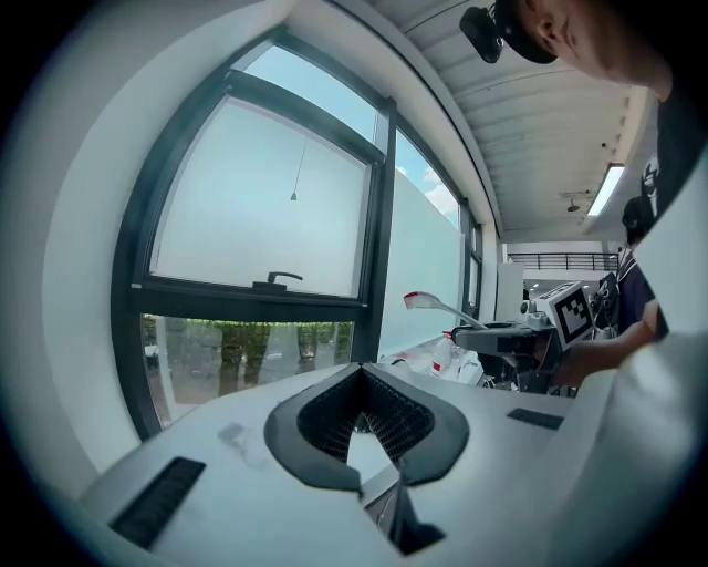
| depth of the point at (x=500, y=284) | 234.1 cm |
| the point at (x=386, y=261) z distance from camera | 81.1 cm |
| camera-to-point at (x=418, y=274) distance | 120.8 cm |
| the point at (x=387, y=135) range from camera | 79.4 cm |
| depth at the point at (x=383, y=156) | 78.3 cm |
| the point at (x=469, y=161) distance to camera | 130.1 cm |
